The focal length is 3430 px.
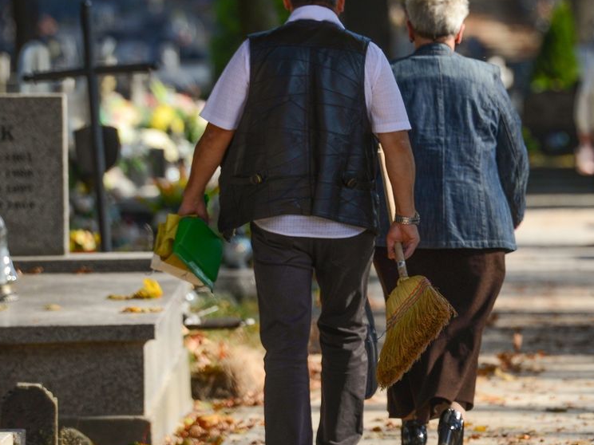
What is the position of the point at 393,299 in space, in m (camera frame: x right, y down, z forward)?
(0.36, 0.29, 12.88)

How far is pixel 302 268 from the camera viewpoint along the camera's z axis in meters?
12.6

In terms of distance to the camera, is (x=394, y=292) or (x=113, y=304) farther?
(x=113, y=304)

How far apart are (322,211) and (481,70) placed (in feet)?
6.10

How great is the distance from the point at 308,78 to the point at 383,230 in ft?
3.77

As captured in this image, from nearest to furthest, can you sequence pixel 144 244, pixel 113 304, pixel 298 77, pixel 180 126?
pixel 298 77, pixel 113 304, pixel 144 244, pixel 180 126

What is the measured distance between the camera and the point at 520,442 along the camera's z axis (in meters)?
15.0

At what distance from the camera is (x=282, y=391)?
12.6 m

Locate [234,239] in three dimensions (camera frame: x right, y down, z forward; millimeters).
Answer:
(-421, 115, 23099)

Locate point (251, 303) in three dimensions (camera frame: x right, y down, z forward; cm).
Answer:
(-30, 52, 2222)

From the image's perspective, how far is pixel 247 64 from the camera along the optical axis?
12645mm

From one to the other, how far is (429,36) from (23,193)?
405cm

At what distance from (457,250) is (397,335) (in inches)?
45.0

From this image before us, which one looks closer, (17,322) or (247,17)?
(17,322)

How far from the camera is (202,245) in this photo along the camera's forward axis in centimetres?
1282

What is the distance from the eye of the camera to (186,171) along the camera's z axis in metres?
31.2

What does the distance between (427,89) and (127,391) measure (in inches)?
77.8

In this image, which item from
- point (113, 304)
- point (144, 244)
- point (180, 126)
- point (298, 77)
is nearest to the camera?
point (298, 77)

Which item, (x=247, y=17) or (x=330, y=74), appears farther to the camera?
(x=247, y=17)

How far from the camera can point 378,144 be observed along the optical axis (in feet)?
42.6

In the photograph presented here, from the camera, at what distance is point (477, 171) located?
1387cm

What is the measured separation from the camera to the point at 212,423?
16472mm

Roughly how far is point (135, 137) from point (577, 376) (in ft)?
51.6
